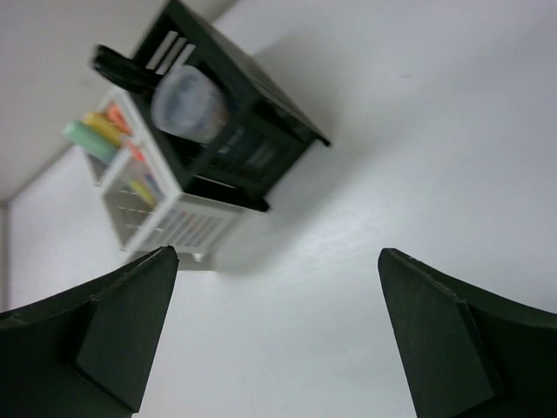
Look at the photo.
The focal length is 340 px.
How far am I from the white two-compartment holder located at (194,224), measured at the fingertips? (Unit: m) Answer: 0.204 meters
